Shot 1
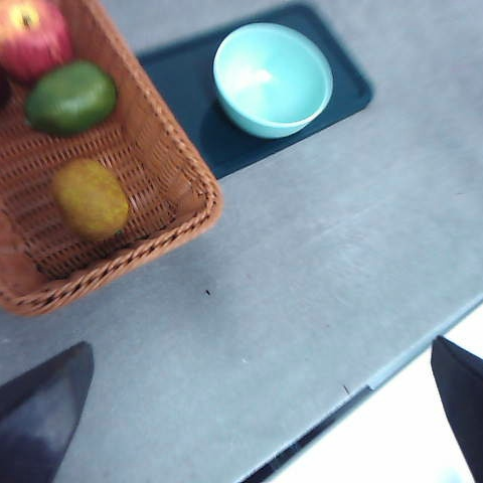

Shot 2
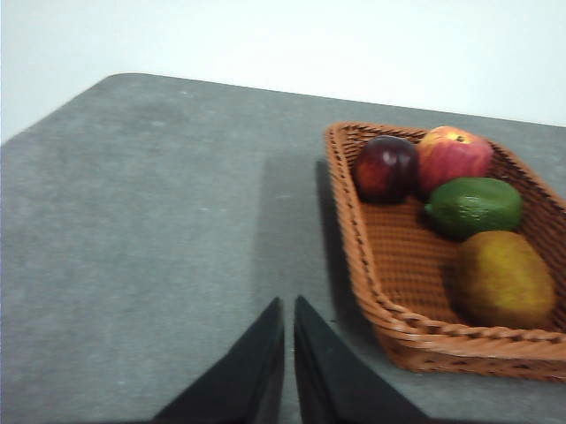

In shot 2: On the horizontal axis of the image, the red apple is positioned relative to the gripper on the right.
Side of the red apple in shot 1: left.
